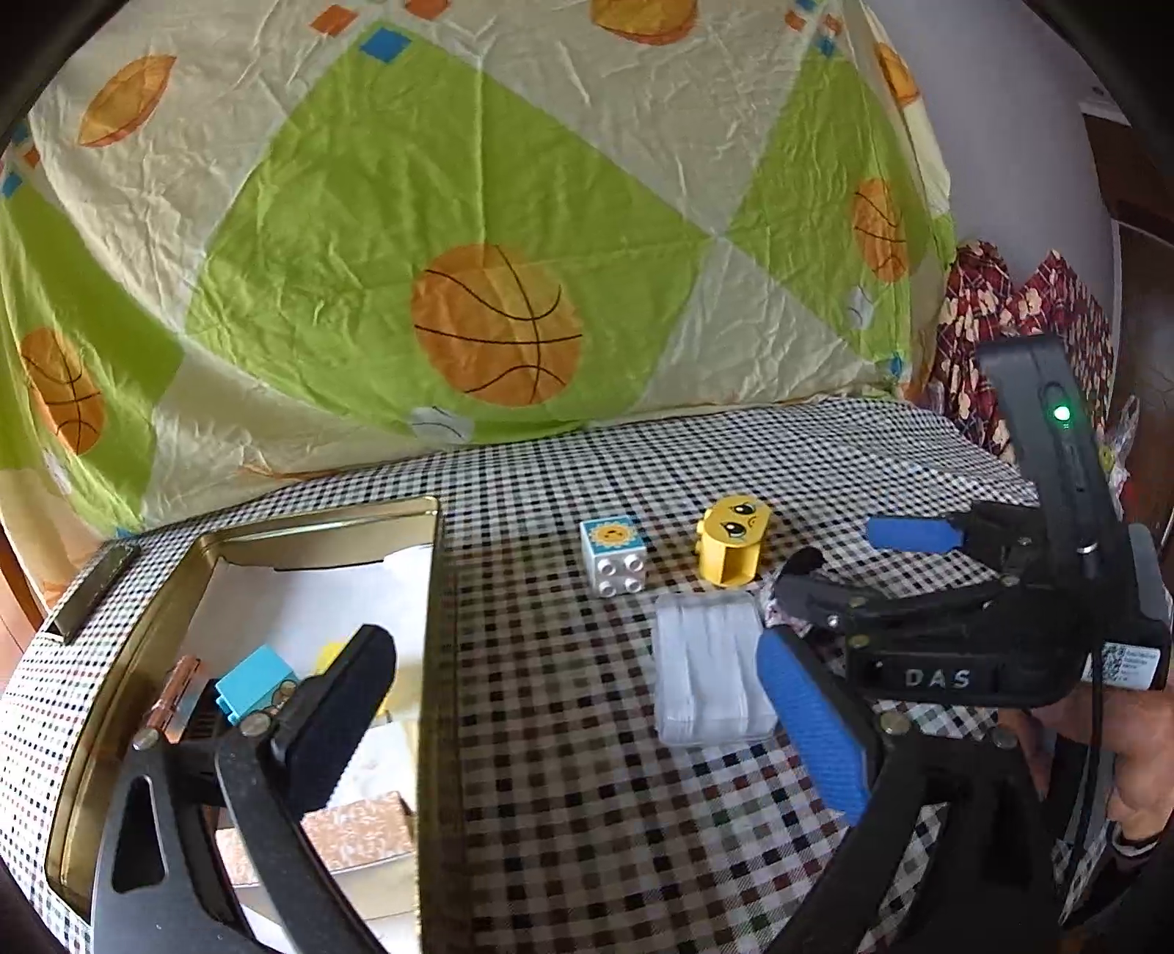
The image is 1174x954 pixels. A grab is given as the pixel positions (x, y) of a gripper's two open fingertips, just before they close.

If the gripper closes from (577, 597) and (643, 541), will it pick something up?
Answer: Yes

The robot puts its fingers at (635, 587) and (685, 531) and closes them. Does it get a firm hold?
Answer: No

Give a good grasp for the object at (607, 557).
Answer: [[569, 574], [654, 560]]

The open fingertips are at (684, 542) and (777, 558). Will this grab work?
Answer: Yes

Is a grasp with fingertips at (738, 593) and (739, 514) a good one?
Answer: Yes

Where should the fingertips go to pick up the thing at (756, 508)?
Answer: [[685, 542], [780, 553]]

